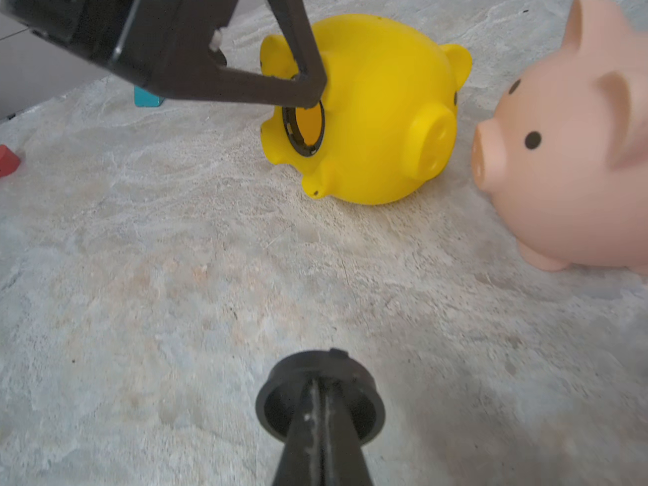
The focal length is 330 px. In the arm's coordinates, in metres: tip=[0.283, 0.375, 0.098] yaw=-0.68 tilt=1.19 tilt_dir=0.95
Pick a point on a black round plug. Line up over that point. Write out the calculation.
Black round plug: at (276, 397)
Where the gripper would land: (345, 447)
Error right in the picture ≈ -0.012 m
Error up in the picture ≈ -0.001 m
Picture right, in the arm's axes = (cos(yaw), sin(yaw)) = (cos(-0.68), sin(-0.68)) = (0.778, -0.629)
Picture up, in the arm's axes = (-sin(yaw), cos(yaw)) = (0.629, 0.778)
Move = error right * picture right + error up * picture up = -0.012 * (0.778, -0.629) + (-0.001) * (0.629, 0.778) = (-0.010, 0.007) m
Goal = tip + move = (0.283, 0.375) + (-0.010, 0.007) = (0.273, 0.382) m
Distance to move = sqrt((-0.010)^2 + 0.007^2) = 0.012 m
Lined up before moving (within 0.02 m)? 0.012 < 0.02, so yes
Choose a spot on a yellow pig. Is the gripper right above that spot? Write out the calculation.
Yellow pig: at (379, 112)
Where the gripper would land: (345, 447)
Error right in the picture ≈ 0.029 m
Error up in the picture ≈ 0.120 m
Picture right, in the arm's axes = (cos(yaw), sin(yaw)) = (cos(-0.68), sin(-0.68)) = (0.778, -0.629)
Picture up, in the arm's axes = (-sin(yaw), cos(yaw)) = (0.629, 0.778)
Move = error right * picture right + error up * picture up = 0.029 * (0.778, -0.629) + 0.120 * (0.629, 0.778) = (0.098, 0.075) m
Goal = tip + move = (0.283, 0.375) + (0.098, 0.075) = (0.381, 0.450) m
Distance to move = sqrt(0.098^2 + 0.075^2) = 0.123 m
Lined up (within 0.02 m)? 0.123 >= 0.02, so no
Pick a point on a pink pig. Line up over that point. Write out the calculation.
Pink pig: at (631, 158)
Where the gripper would land: (345, 447)
Error right in the picture ≈ 0.116 m
Error up in the picture ≈ 0.071 m
Picture right, in the arm's axes = (cos(yaw), sin(yaw)) = (cos(-0.68), sin(-0.68)) = (0.778, -0.629)
Picture up, in the arm's axes = (-sin(yaw), cos(yaw)) = (0.629, 0.778)
Move = error right * picture right + error up * picture up = 0.116 * (0.778, -0.629) + 0.071 * (0.629, 0.778) = (0.135, -0.018) m
Goal = tip + move = (0.283, 0.375) + (0.135, -0.018) = (0.418, 0.357) m
Distance to move = sqrt(0.135^2 + (-0.018)^2) = 0.136 m
Lined up before moving (within 0.02 m)? 0.136 >= 0.02, so no
